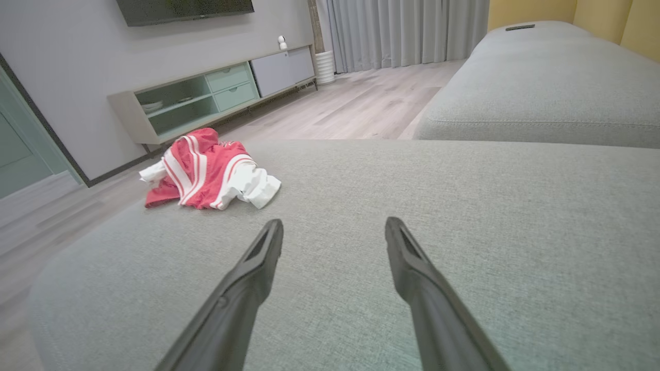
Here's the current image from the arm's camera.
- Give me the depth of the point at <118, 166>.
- It's about 1902 mm away.
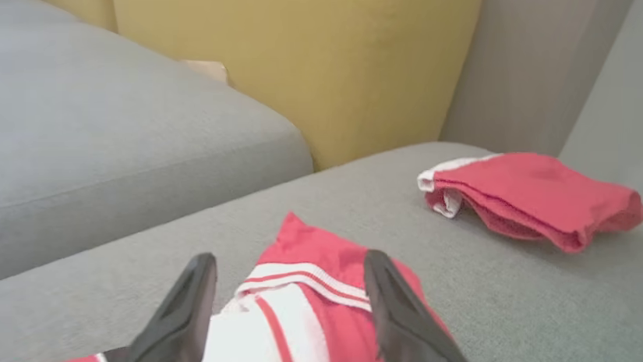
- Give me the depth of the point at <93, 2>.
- It's about 1398 mm away.
